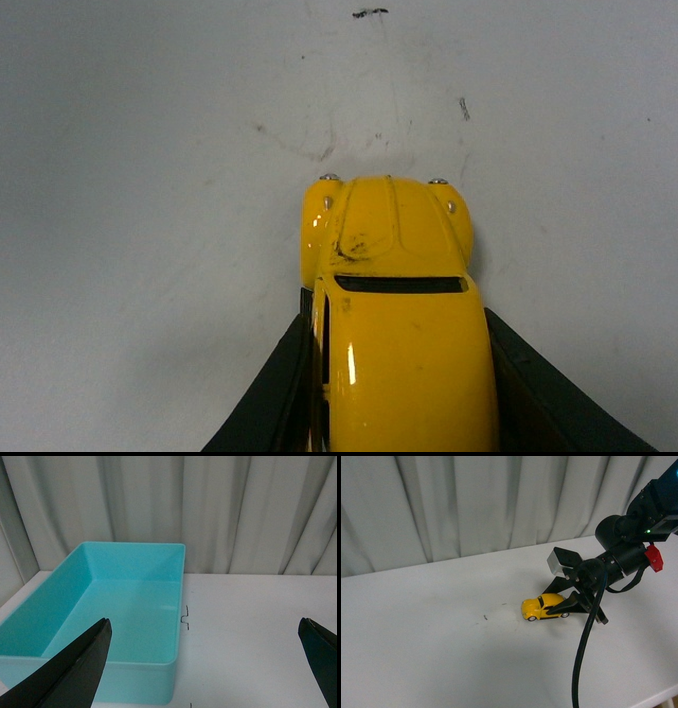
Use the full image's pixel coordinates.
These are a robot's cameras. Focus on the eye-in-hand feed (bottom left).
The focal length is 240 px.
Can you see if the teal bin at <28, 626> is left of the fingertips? yes
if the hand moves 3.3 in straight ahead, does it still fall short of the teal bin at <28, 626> yes
